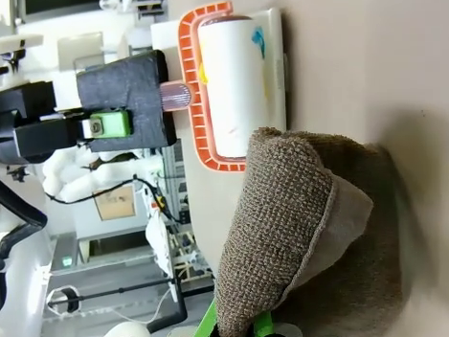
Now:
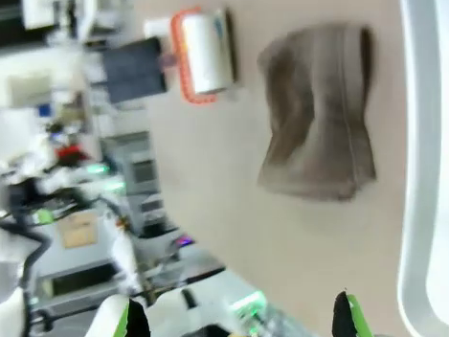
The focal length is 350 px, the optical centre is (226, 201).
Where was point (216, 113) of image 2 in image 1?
hidden
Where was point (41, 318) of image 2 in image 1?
[65, 297]
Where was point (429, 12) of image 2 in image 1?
out of view
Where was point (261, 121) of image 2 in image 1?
hidden
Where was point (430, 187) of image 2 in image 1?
out of view
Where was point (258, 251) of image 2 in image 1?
out of view
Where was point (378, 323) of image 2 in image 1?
out of view
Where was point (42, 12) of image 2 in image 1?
out of view
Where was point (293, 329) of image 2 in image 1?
out of view
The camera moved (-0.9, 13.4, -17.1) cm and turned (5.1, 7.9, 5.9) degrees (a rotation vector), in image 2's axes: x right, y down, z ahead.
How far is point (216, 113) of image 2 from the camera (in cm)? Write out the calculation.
Match in image 1: hidden, so can't triangulate
Estimated depth ≈ 54.1 cm
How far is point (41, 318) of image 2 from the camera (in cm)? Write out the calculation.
Match in image 1: (65, 297)
Lens distortion: too large to triangulate
Estimated depth ≈ 200.3 cm
